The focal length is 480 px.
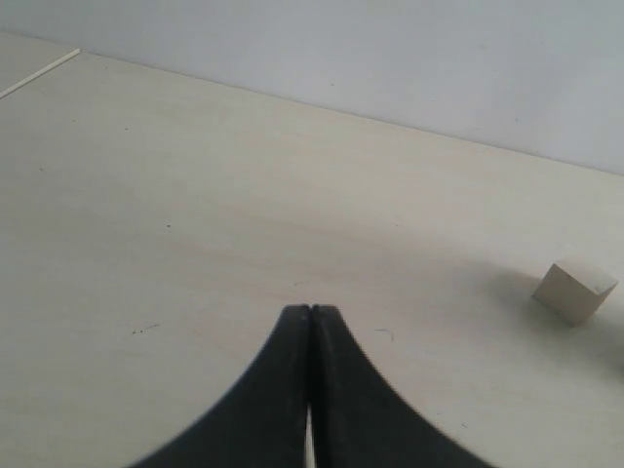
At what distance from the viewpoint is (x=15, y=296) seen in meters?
0.330

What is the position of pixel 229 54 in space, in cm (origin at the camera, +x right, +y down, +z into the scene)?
(-10.9, -21.5, 65.4)

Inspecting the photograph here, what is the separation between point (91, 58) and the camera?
671 mm

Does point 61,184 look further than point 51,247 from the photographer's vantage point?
Yes

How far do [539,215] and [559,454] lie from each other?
292 mm

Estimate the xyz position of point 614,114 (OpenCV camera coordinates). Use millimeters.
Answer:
(388, -125, 619)

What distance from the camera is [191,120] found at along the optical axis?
57.7cm

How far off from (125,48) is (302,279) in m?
0.476

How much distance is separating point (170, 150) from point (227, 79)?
0.673 feet

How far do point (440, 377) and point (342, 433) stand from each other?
296mm

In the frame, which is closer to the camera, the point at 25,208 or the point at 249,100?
the point at 25,208

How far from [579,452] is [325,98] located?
49.9 cm

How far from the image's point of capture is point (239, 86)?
2.229 ft

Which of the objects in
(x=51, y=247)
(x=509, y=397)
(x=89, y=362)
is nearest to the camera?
(x=89, y=362)

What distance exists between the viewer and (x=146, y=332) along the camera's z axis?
32.4cm

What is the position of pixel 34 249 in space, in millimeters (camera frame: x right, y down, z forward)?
(-209, 28, 368)

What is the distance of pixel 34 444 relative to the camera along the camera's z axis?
0.256 meters

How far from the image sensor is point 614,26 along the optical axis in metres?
0.555

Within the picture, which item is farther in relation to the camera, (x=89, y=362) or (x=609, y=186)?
(x=609, y=186)

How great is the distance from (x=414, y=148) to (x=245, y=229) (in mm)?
289

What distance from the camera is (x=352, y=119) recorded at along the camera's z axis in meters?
0.662

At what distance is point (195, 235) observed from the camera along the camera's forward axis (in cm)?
41.2

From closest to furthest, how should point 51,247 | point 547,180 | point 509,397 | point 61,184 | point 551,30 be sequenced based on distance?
point 509,397 → point 51,247 → point 61,184 → point 551,30 → point 547,180
